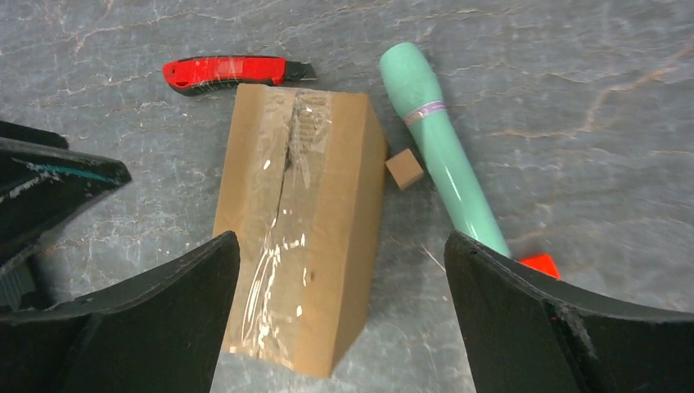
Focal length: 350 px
Input: How far in front of the tool tip does the box at x=299, y=205 sit along the approach axis, ignoring sideways offset?
Output: 5.6 cm.
Input: How far in front of the tool tip does the red utility knife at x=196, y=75 sit along the approach axis, ignoring sideways offset?
Output: 25.6 cm.
Input: Is the gripper currently to the right of the red utility knife, so that it must move left? (yes/no)
Output: Yes.
